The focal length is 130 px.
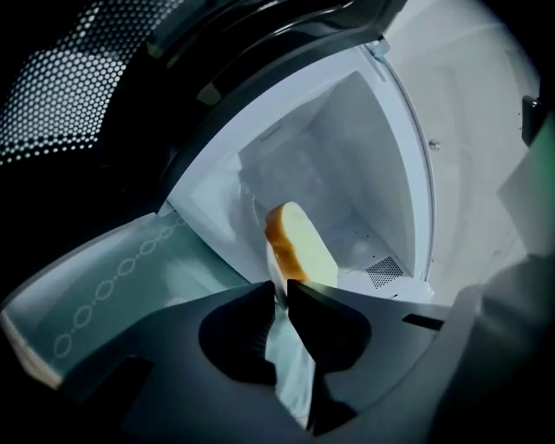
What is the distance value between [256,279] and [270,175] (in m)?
0.27

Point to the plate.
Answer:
(273, 267)

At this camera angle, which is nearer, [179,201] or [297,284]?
[297,284]

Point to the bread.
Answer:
[299,243]

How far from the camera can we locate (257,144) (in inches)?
9.74

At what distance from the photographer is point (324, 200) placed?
375mm

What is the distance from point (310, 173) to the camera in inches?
13.50

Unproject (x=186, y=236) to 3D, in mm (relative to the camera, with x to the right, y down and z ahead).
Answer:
(-107, 19, 132)

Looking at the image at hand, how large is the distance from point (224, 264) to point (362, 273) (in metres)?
0.25

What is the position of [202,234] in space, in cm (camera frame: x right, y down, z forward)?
(-8.5, 1.7, 13.4)

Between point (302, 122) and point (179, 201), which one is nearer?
point (179, 201)

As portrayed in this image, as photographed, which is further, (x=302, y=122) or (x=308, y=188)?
(x=308, y=188)

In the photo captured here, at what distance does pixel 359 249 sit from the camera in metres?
0.27

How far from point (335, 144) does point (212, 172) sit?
0.818 feet

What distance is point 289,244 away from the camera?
109 mm

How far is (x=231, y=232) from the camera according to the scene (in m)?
0.14

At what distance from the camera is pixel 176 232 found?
0.402 ft

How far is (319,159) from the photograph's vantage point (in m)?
0.32

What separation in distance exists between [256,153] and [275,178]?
9.8 cm
